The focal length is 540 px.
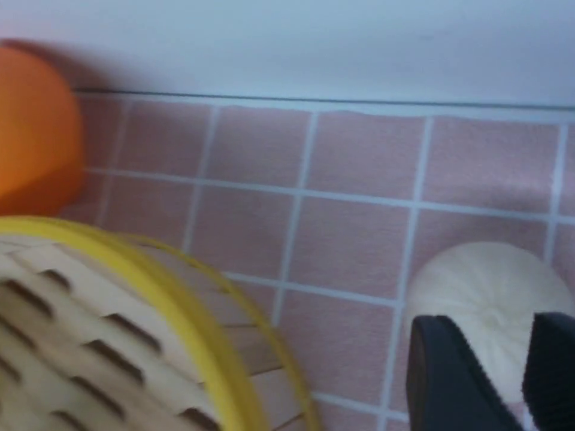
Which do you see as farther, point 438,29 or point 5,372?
point 5,372

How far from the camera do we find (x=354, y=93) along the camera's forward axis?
0.236 meters

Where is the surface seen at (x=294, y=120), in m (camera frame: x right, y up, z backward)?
(0.003, 0.045, -0.255)

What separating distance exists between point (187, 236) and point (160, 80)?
0.248ft

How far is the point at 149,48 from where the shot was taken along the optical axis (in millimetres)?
230

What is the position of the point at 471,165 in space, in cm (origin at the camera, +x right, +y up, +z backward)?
(7.4, 2.0, -22.1)

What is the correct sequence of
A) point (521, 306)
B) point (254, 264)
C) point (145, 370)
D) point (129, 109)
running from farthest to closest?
point (129, 109) → point (254, 264) → point (145, 370) → point (521, 306)

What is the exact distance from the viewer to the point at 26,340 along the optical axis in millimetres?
226

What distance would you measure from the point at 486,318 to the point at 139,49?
0.572ft

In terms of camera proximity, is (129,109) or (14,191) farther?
(129,109)

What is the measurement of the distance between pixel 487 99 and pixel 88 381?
0.636 ft

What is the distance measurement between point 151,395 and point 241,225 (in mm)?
85

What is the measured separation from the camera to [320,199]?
24.1 cm

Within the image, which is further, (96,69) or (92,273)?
(96,69)

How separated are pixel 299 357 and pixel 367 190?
7.6cm

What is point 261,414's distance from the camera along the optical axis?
0.531ft

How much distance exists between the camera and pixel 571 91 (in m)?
0.203

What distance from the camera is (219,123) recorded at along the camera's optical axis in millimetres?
266

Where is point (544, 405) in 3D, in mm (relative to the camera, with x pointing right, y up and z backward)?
(53, -39, -114)

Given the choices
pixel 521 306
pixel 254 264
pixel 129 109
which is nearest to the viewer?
pixel 521 306

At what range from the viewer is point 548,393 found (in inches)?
4.41

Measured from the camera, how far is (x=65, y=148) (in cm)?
22.6

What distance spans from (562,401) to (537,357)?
0.037 ft
